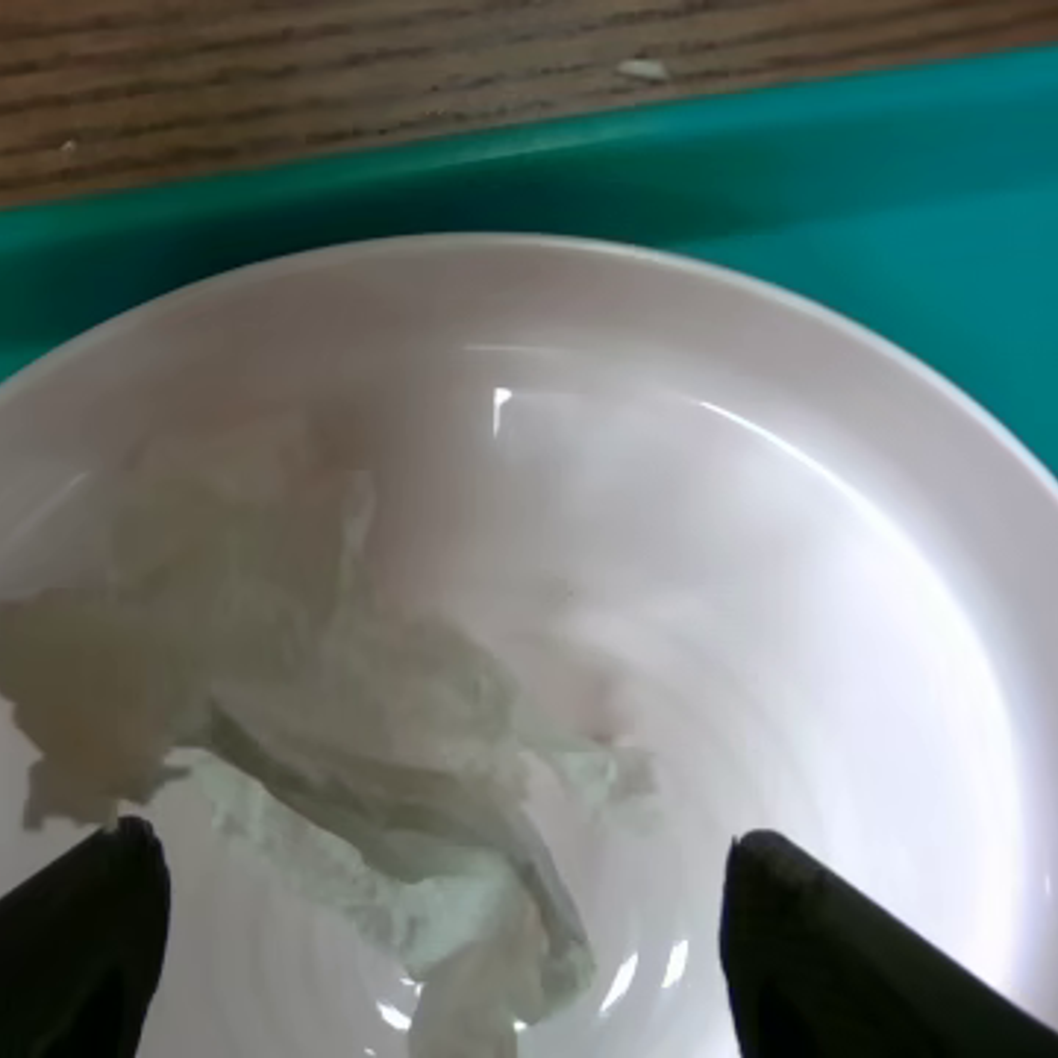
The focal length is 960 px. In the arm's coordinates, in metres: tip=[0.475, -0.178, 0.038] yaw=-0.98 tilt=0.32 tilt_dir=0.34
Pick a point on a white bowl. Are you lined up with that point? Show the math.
White bowl: pixel (703, 501)
Going straight down, the gripper lands at: (423, 758)
Offset right in the image ≈ 0.036 m
Offset up in the image ≈ 0.034 m
Image right, in the arm's axes = (cos(yaw), sin(yaw)) = (cos(-0.98), sin(-0.98)) = (0.557, -0.830)
Image up, in the arm's axes = (-sin(yaw), cos(yaw)) = (0.830, 0.557)
Move = offset right · image right + offset up · image up = 0.036 · (0.557, -0.830) + 0.034 · (0.830, 0.557) = (0.048, -0.011) m
Goal = tip + move = (0.475, -0.178) + (0.048, -0.011) = (0.523, -0.189) m
Distance to move = √(0.048² + (-0.011)²) = 0.049 m
Lined up (within 0.02 m)? 0.049 ≥ 0.02, so no
